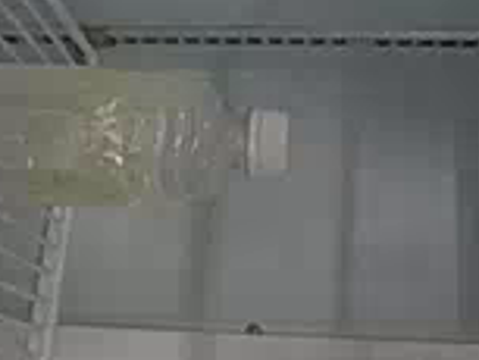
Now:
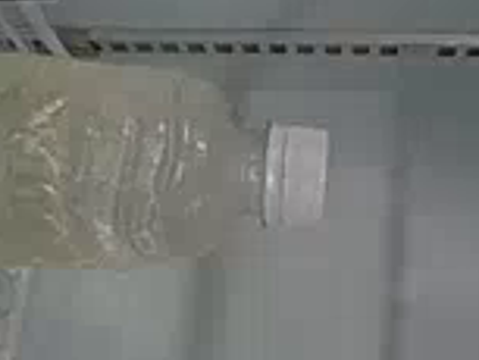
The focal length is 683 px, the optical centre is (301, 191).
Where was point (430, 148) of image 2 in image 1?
[373, 116]
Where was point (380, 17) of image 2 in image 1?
[331, 17]
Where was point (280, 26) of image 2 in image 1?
[255, 23]
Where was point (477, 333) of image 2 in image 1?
[407, 254]
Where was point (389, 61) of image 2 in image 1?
[340, 50]
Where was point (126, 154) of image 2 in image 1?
[161, 131]
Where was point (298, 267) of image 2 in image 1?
[273, 208]
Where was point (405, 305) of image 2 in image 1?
[354, 235]
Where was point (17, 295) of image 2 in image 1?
[61, 233]
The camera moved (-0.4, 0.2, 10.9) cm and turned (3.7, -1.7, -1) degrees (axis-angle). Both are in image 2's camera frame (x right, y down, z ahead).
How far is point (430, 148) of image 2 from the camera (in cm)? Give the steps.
In image 1: (373, 116)
Lens distortion: small
Without the rotation = (373, 116) rotated by (-3.7, 1.7, 1) degrees = (394, 162)
Parallax in x = 394 − 430 = -36 px
Pixels from centre = 394 − 301 = 93 px
Depth = (focal length × move right − pixels from centre × move ahead) / parallax = (683 × (-0.4) − 93 × 10.9) / (-36) = (-273.2 − 1013.7) / (-36) = -1286.9 / (-36) = 35.7 cm
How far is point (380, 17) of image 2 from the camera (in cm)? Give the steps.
In image 1: (331, 17)
Lens distortion: small
Without the rotation = (331, 17) rotated by (-3.7, 1.7, 1) degrees = (353, 64)
Parallax in y = 64 − 17 = 47 px
Pixels from centre = 64 − 191 = -127 px
Depth = (focal length × move down − pixels from centre × move ahead) / parallax = (683 × 0.2 − (-127) × 10.9) / 47 = (136.6 − (-1384.3)) / 47 = 1520.9 / 47 = 32.4 cm
